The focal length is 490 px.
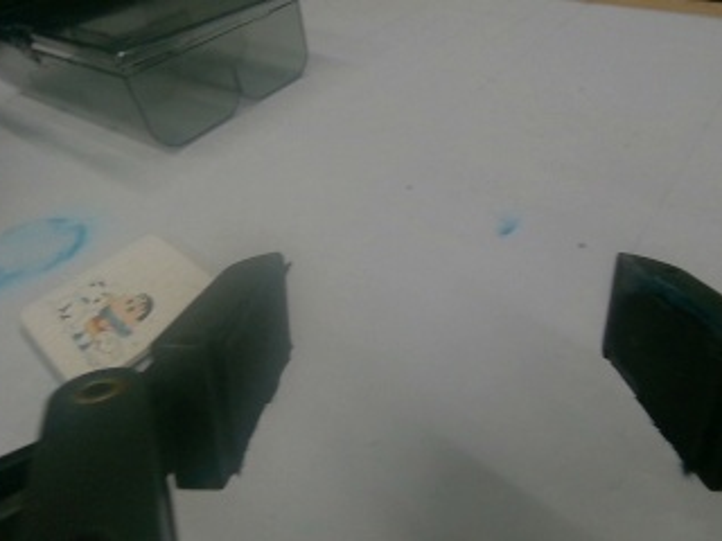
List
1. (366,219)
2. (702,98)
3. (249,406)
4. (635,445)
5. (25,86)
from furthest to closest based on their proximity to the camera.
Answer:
(25,86)
(702,98)
(366,219)
(635,445)
(249,406)

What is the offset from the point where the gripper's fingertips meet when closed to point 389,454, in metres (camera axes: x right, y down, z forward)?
(-0.012, 0.044, 0.024)

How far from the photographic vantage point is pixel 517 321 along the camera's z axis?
0.16 meters

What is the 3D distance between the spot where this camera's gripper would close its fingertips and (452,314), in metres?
0.06

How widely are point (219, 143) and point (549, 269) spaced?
7.48 inches

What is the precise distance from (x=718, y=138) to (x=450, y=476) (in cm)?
21.0

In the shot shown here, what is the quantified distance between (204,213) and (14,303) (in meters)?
0.08

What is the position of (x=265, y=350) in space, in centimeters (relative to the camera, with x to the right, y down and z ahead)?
(-1.5, 1.3, 8.1)

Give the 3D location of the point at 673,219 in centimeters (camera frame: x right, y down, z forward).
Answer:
(12.5, -2.0, 18.4)

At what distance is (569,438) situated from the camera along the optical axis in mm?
130

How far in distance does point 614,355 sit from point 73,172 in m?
0.28

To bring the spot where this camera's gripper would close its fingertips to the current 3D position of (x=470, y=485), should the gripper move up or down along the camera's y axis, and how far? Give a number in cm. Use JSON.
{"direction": "down", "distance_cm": 5.0}

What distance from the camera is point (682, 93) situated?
251 mm

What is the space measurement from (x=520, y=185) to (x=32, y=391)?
0.20 meters

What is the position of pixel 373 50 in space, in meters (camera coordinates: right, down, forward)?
(0.009, -0.155, 0.344)

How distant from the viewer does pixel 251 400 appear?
0.08 m

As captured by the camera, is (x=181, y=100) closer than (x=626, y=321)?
No

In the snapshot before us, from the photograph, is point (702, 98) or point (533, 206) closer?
point (533, 206)

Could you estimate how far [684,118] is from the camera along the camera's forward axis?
0.771ft

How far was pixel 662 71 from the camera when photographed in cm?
27.2

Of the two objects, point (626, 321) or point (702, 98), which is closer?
point (626, 321)

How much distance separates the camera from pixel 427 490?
0.417ft

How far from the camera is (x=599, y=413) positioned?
133 millimetres

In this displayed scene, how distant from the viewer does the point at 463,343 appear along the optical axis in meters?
0.16

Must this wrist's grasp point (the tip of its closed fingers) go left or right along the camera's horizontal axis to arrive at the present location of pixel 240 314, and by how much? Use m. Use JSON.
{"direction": "left", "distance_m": 0.037}

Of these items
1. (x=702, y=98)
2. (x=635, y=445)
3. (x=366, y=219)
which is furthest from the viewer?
(x=702, y=98)

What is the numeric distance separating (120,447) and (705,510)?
13.0cm
